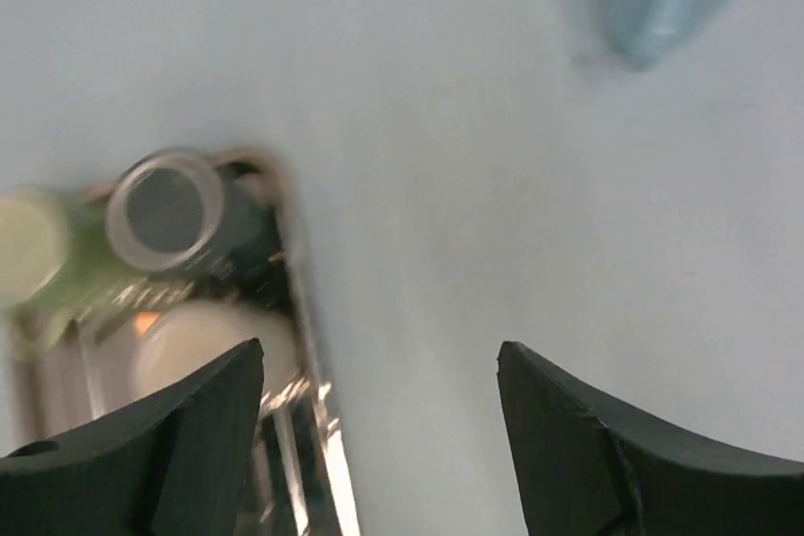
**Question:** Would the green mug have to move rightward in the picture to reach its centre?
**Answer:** yes

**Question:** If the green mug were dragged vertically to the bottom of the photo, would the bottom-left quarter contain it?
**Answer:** yes

